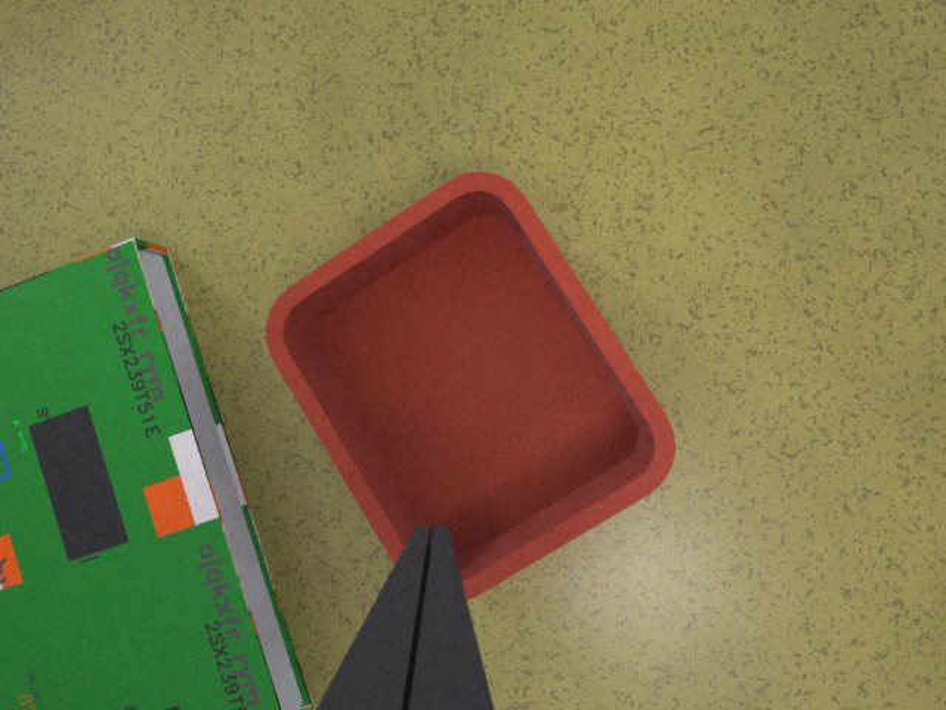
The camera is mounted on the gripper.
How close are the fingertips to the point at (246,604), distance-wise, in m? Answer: 0.079
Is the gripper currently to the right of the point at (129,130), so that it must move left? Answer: Yes.
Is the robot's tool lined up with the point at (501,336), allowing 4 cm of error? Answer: Yes.
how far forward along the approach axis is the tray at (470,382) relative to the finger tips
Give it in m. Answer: 0.060
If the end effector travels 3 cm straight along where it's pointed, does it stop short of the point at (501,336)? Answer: Yes.
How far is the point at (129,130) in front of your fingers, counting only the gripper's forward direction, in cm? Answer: 10.6
